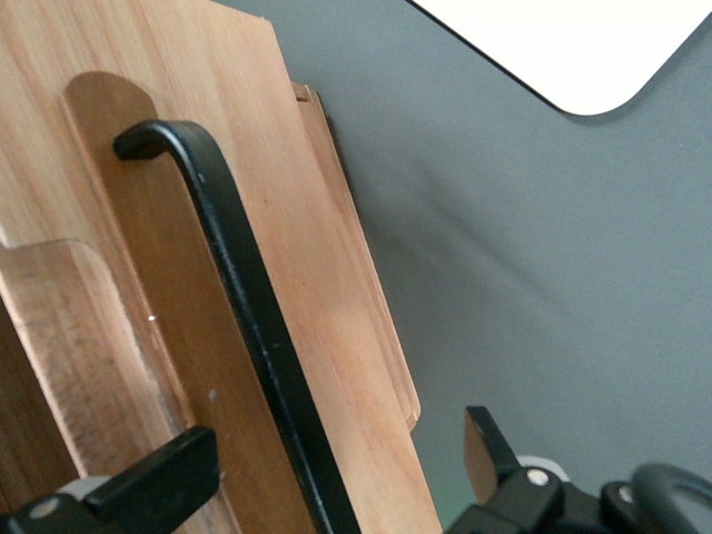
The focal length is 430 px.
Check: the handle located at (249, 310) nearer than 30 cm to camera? yes
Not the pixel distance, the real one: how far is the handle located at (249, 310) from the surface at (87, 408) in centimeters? 6 cm
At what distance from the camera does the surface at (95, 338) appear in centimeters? 13 cm
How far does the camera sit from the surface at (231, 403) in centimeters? 15 cm
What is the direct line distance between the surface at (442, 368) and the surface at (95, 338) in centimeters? 34 cm
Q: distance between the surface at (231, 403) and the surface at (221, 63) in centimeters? 15 cm
